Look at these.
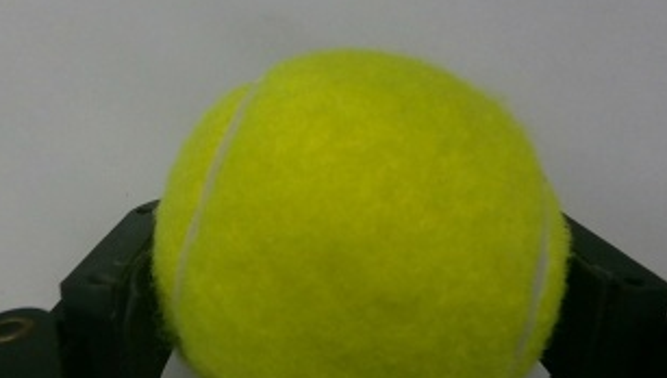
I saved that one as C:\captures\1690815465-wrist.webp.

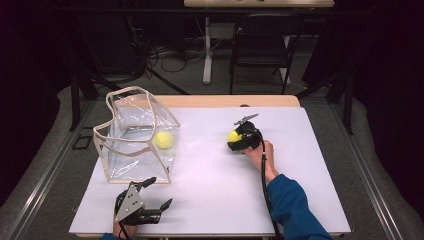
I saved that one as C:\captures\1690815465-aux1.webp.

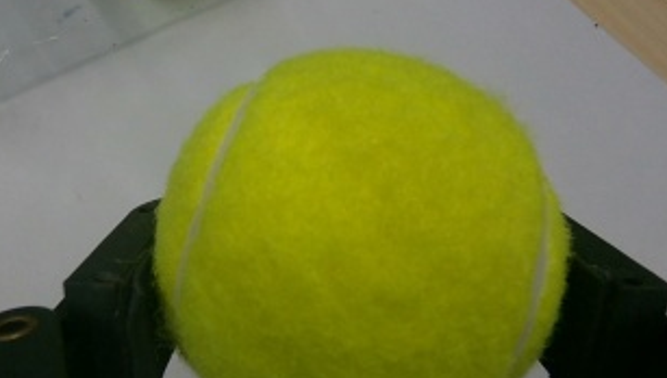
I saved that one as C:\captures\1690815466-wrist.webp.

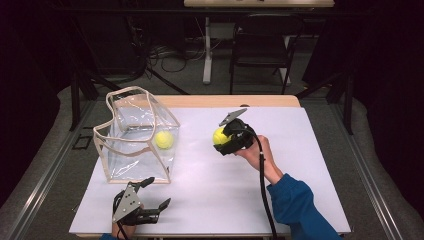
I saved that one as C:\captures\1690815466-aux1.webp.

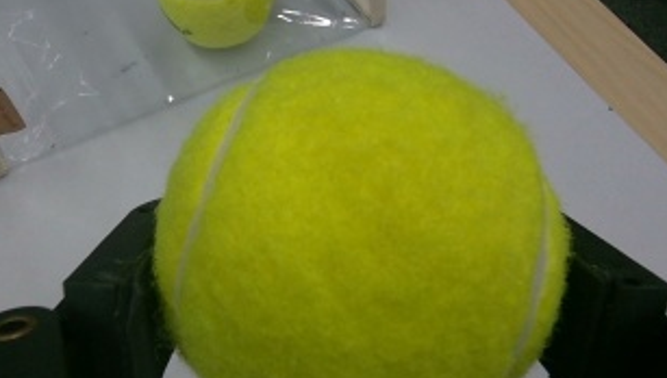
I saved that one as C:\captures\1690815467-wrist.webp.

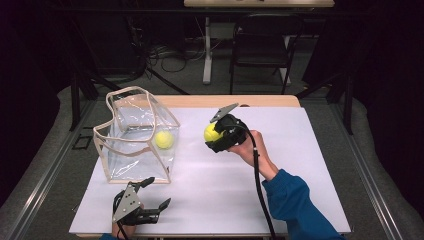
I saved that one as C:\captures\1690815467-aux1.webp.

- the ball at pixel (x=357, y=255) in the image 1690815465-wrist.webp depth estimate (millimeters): 59
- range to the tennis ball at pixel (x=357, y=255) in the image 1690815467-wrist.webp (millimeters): 59
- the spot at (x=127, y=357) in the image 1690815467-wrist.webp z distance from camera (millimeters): 66
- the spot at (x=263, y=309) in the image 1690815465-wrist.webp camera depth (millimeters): 61
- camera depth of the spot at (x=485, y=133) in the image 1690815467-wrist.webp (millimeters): 67
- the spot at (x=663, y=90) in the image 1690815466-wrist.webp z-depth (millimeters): 282
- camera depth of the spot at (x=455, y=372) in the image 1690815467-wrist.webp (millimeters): 61
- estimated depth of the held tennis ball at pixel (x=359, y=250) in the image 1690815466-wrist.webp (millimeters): 59
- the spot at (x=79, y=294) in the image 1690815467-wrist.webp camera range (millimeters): 64
